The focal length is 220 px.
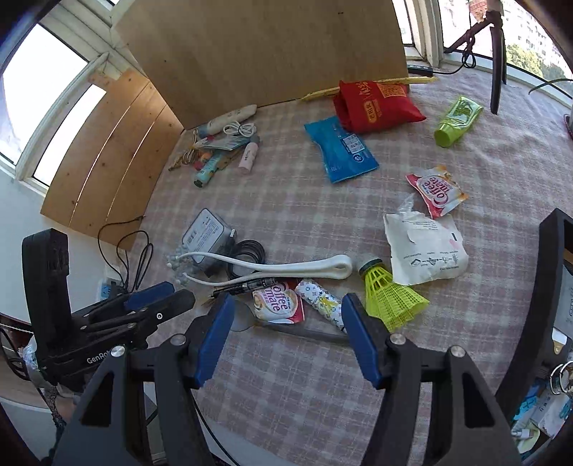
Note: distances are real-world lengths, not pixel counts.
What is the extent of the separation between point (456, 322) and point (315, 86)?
402 millimetres

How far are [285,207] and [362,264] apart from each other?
0.13m

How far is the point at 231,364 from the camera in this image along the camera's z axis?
0.24m

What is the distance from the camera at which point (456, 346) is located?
62mm

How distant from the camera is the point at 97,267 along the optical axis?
0.39 m

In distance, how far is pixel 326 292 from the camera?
0.22 meters

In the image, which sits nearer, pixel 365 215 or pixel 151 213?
pixel 365 215

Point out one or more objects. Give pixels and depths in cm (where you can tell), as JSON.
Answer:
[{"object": "coffee-mate sachet", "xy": [278, 305], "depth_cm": 23.3}, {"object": "patterned tube", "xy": [321, 301], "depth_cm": 21.5}, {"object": "yellow shuttlecock", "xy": [390, 294], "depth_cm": 16.1}, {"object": "black tray", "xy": [548, 287]}, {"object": "red bag", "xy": [376, 104], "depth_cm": 23.6}]

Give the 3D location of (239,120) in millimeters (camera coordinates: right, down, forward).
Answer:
(-95, -234, 384)

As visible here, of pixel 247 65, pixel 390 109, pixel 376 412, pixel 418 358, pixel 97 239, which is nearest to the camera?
pixel 418 358

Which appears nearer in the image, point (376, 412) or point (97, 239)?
point (376, 412)

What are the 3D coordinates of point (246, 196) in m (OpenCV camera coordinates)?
(-0.060, -0.063, 0.322)

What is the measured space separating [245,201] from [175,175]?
0.25 m

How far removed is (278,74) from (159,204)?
370mm

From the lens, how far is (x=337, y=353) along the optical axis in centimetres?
20.0

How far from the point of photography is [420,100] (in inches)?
9.89

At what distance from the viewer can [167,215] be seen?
40.3 cm

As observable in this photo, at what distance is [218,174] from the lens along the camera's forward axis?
37.1 centimetres
